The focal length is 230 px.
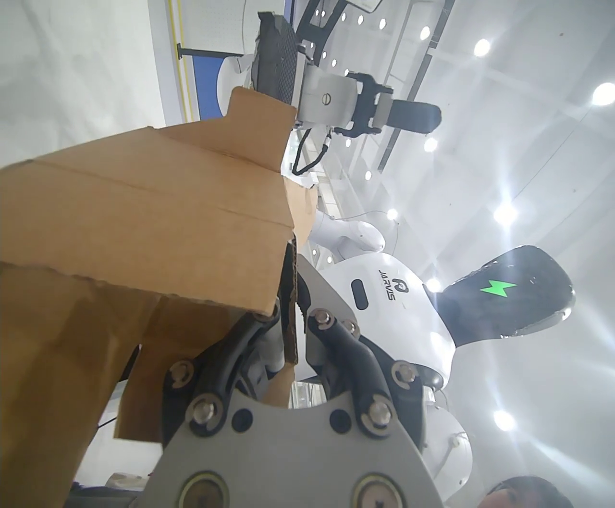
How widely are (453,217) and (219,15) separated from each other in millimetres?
4257

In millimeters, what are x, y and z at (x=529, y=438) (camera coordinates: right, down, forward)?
(3234, 2469, 2757)

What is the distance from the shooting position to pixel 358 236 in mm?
611

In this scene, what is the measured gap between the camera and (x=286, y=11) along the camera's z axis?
2.032 metres

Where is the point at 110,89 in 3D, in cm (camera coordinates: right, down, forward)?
(-29.3, -26.9, 34.1)

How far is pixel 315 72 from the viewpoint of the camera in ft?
0.557

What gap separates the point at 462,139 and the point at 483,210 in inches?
49.04

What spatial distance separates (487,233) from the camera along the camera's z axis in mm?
3513

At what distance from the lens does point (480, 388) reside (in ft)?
10.920

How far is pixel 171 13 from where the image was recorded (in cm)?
190.1

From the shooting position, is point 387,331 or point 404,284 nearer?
point 387,331

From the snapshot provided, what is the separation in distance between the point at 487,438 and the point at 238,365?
5069 millimetres

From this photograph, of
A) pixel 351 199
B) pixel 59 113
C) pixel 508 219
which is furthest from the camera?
pixel 351 199

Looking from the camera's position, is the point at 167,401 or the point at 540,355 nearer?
the point at 167,401

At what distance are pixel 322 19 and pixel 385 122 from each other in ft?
0.412

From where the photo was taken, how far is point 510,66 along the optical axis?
2854 mm

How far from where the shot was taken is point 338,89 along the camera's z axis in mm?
186

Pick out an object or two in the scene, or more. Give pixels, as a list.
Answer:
- carton [145,216]
